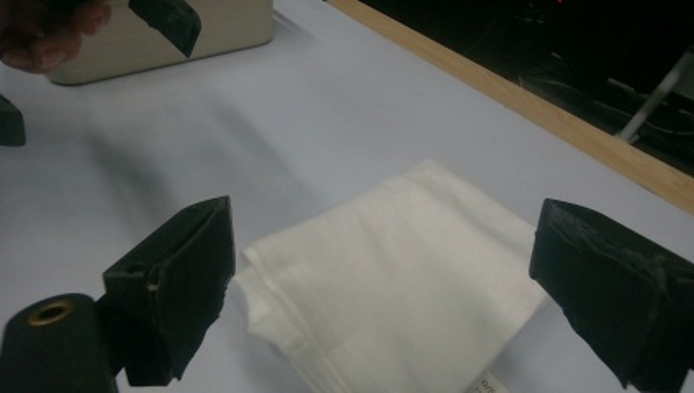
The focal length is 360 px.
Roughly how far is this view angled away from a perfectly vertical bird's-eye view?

43°

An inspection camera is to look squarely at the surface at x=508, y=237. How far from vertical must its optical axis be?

15°

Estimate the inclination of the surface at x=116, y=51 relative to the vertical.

4°

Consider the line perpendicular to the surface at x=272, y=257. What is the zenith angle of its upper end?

16°

